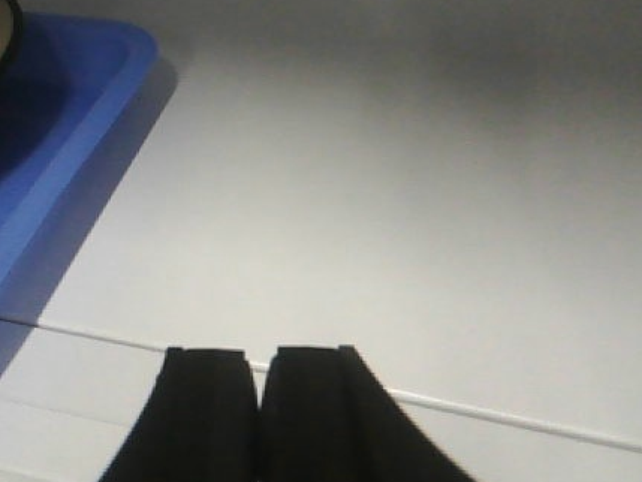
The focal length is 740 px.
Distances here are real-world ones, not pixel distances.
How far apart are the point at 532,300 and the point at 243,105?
18.7 cm

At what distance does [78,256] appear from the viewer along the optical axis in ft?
1.046

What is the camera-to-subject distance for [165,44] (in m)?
0.451

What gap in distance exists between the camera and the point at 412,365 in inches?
11.17

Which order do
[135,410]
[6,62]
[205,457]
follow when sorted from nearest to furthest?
1. [205,457]
2. [135,410]
3. [6,62]

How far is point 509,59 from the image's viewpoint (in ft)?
1.446

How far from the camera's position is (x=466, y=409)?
271 mm

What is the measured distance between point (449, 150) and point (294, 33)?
14.4cm

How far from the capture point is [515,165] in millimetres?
371

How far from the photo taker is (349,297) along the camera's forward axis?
1.008ft

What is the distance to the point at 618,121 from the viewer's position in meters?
0.398

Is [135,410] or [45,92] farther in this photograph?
[45,92]

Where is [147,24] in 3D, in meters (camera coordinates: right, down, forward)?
(-0.112, -0.140, 0.467)

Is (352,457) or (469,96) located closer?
(352,457)

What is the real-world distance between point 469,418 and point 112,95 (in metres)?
0.225

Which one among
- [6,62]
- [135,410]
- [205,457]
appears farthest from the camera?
[6,62]

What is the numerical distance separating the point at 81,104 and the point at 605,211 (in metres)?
0.270

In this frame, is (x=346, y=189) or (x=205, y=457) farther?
(x=346, y=189)

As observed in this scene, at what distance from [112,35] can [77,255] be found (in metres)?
0.150

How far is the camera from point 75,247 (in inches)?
12.70

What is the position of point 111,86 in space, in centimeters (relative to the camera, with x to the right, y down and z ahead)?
(-10.6, -7.9, 36.7)

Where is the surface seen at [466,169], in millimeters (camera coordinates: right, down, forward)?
(70, -35, 367)

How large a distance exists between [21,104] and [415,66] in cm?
22.4
